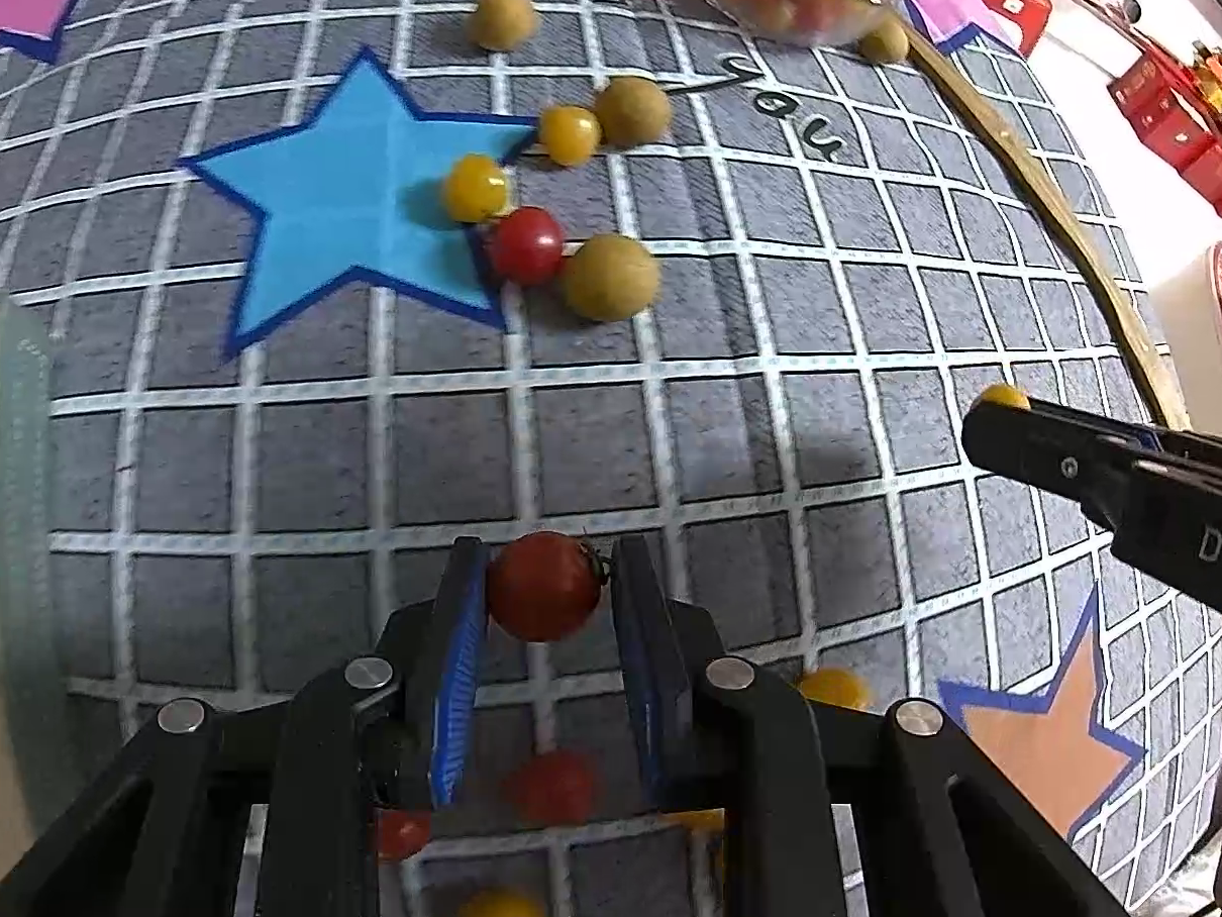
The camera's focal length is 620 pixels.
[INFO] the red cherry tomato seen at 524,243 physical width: 2.2 cm.
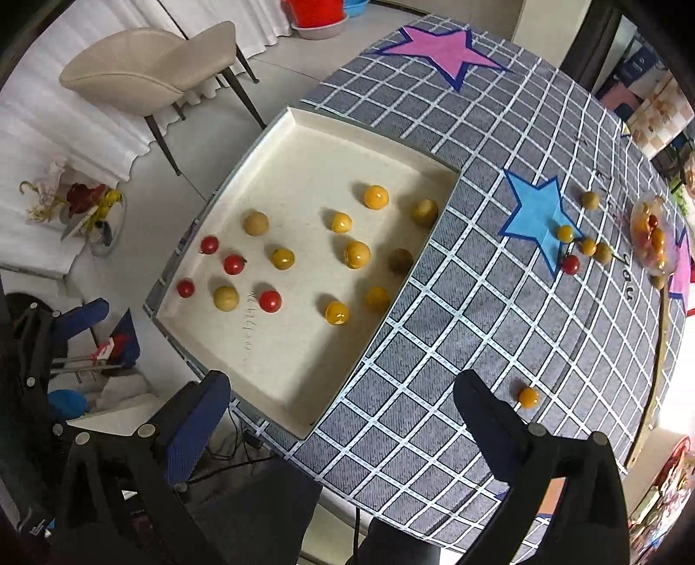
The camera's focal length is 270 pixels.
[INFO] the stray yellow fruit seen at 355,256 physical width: 2.3 cm.
